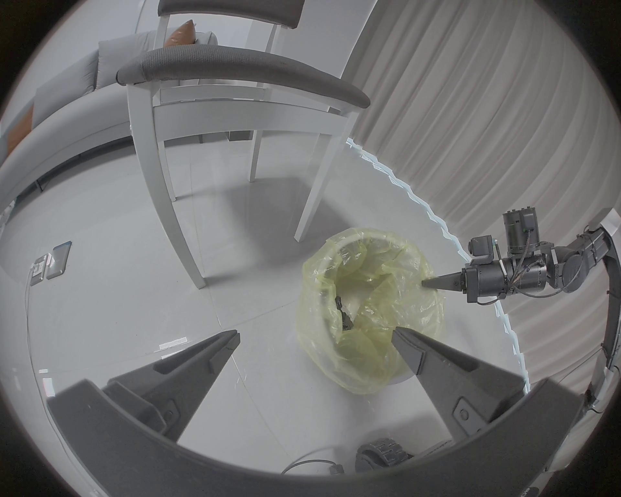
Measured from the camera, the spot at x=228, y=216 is 53.5 centimeters away.
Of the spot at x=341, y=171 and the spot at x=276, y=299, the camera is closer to the spot at x=276, y=299.
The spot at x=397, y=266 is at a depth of 32.8 centimeters.
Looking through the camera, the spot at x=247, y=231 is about 52.3 centimeters away.
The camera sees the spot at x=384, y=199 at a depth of 100.1 centimeters.
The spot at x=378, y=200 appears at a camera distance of 96.3 centimeters.
